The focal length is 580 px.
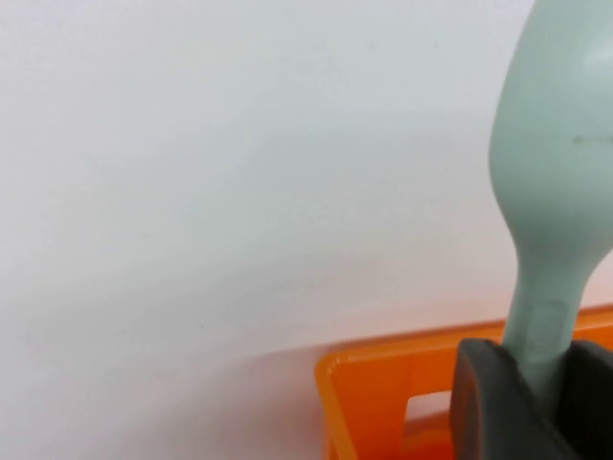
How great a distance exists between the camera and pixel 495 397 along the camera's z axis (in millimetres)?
87

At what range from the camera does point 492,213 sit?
0.769 ft

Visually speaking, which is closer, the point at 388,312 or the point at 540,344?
the point at 540,344

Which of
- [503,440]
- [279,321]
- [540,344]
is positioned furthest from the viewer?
[279,321]

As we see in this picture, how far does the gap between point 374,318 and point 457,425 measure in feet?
0.464

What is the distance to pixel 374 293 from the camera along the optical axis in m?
0.244

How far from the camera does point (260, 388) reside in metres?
0.261

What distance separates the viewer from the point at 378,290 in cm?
24.3

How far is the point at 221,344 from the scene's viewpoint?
0.789 ft

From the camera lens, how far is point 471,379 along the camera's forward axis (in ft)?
0.315

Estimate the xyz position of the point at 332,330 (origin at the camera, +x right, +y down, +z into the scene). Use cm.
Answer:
(1.3, 4.0, 25.0)

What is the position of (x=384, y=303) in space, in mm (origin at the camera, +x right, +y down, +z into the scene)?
(35, 28, 248)

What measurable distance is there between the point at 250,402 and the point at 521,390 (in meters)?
0.191

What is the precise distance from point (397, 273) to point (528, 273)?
0.135 metres

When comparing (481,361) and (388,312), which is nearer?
(481,361)

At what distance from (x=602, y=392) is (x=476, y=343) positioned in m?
0.022

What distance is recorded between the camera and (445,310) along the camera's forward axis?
0.849 ft
